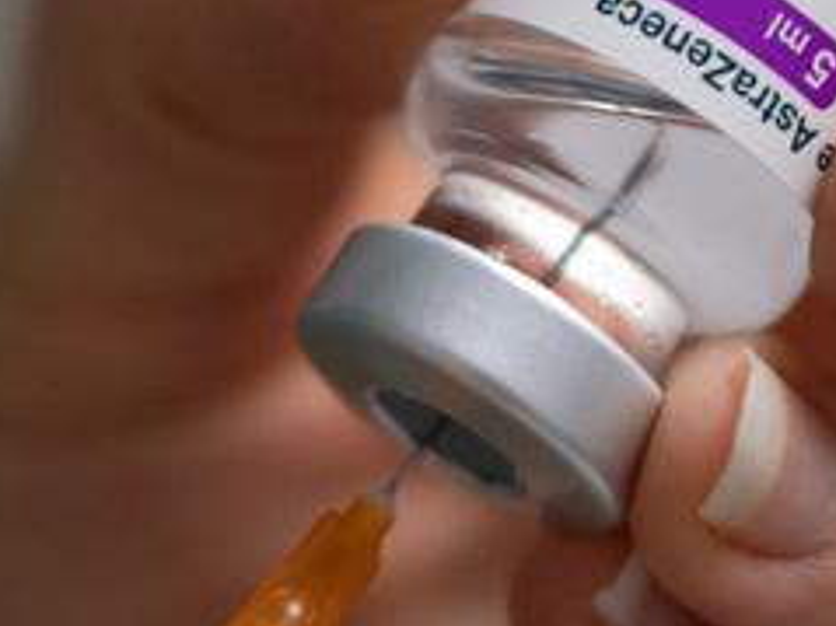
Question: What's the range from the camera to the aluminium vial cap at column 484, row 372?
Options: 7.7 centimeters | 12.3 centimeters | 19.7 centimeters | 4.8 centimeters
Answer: 19.7 centimeters

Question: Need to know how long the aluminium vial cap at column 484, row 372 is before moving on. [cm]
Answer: 2.0 centimeters

